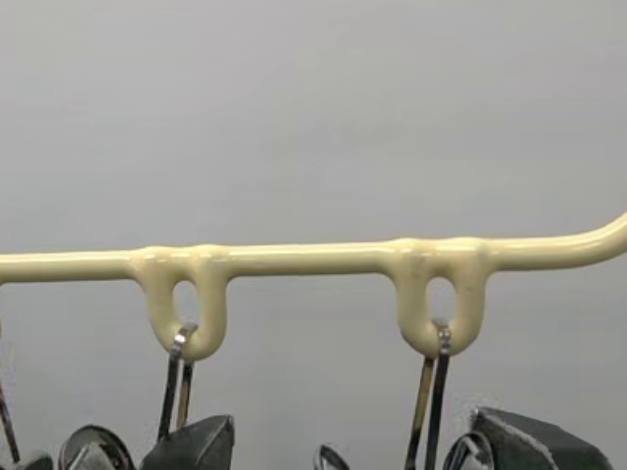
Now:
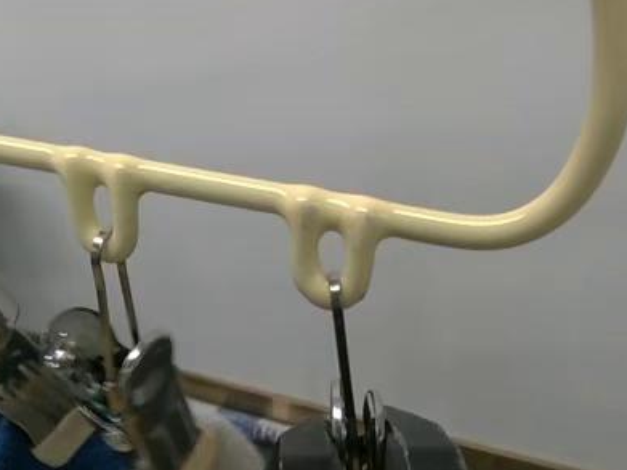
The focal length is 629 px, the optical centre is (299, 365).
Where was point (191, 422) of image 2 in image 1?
moved
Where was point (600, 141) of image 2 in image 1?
moved
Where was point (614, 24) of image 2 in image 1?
moved
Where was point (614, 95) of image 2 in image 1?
moved
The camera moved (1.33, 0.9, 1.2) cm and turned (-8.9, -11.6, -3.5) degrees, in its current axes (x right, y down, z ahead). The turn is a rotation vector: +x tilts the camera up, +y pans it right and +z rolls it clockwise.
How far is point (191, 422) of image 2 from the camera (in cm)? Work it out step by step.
Same point in image 1: it moved, so can't triangulate
Depth by eye ≈ 12.3 cm
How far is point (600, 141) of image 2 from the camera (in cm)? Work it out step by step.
Same point in image 1: it moved, so can't triangulate
Depth by eye ≈ 8.2 cm
